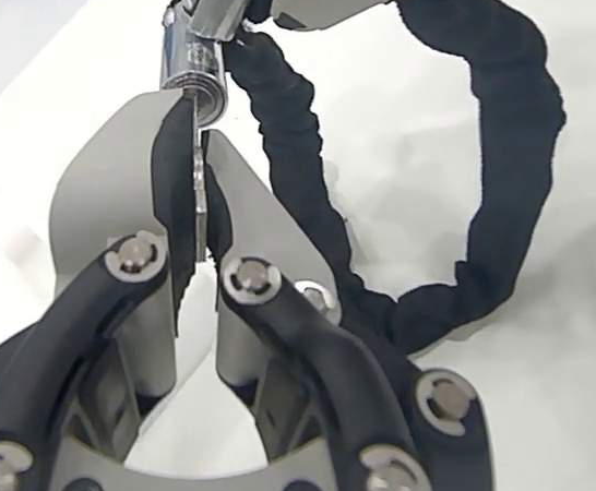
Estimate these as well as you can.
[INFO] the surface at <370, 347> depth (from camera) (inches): 3.6
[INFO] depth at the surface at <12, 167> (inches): 13.0
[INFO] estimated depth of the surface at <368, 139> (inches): 12.3
